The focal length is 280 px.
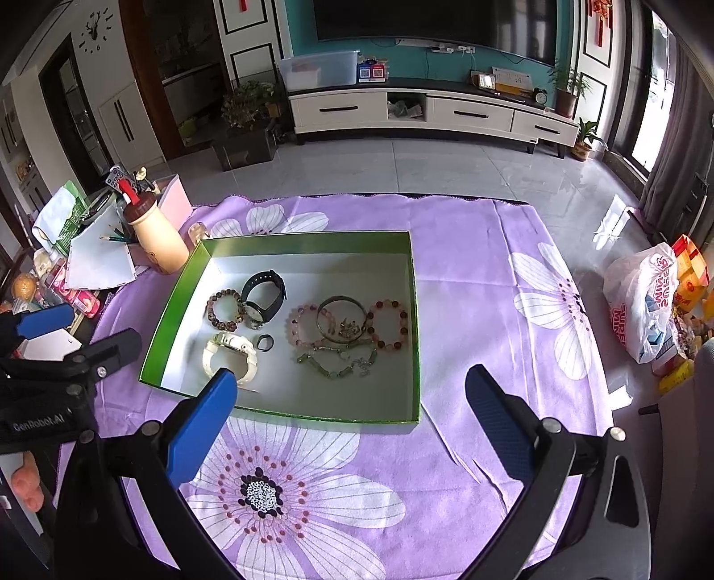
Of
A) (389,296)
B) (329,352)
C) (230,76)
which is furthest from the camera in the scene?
(230,76)

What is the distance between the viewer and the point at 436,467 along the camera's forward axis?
215mm

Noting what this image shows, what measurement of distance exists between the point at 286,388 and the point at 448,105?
1765 mm

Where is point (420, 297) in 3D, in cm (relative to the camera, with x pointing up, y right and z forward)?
(-0.9, 8.4, 33.5)

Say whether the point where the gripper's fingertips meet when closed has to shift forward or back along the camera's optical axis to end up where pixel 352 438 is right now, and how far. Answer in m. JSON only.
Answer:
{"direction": "forward", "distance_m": 0.112}

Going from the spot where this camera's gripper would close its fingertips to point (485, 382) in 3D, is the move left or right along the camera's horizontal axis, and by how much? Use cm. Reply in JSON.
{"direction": "right", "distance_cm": 4.9}

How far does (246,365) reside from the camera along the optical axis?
292 millimetres

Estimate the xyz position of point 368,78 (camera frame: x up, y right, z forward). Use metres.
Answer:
(1.316, 0.098, 1.329)

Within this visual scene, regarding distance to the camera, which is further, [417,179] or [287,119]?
[287,119]

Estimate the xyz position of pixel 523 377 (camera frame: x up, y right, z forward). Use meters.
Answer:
(-0.098, 0.193, 0.256)

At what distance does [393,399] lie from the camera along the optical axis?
0.261 m

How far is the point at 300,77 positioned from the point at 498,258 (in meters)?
1.635

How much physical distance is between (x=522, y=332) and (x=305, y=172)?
1433 mm

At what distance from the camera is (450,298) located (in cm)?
33.0

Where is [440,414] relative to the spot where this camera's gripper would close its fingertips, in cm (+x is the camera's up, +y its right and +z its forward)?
(-8.8, 8.7, 11.8)

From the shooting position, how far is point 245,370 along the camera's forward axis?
0.288 metres

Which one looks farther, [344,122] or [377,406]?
[344,122]

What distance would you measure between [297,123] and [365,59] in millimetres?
636

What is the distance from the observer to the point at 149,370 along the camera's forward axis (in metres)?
0.228

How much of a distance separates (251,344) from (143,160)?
293.8 cm

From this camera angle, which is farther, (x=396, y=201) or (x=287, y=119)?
(x=287, y=119)

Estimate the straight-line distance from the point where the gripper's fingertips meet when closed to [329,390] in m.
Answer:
0.161

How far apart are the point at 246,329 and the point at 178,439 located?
27.6 cm

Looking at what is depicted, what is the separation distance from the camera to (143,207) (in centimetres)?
31.0

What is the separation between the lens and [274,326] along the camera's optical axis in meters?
0.325

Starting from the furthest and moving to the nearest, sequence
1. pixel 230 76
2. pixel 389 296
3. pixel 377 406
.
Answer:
pixel 230 76, pixel 389 296, pixel 377 406

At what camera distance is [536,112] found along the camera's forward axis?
1228 mm
